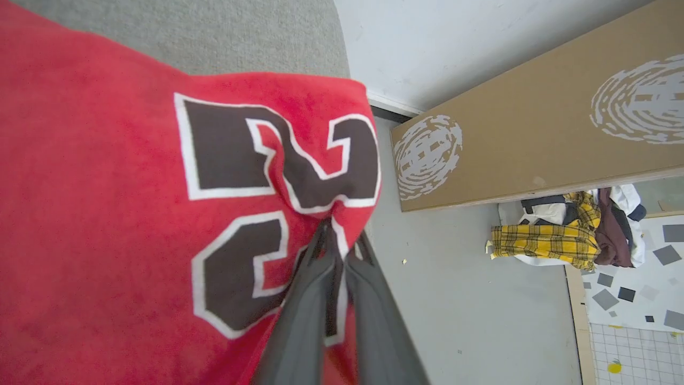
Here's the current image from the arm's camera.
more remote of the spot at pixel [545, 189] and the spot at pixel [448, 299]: spot at pixel [448, 299]
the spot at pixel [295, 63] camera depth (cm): 17.7
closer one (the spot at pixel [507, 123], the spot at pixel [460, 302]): spot at pixel [507, 123]
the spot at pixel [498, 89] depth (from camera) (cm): 54.1
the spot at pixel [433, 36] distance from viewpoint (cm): 47.0
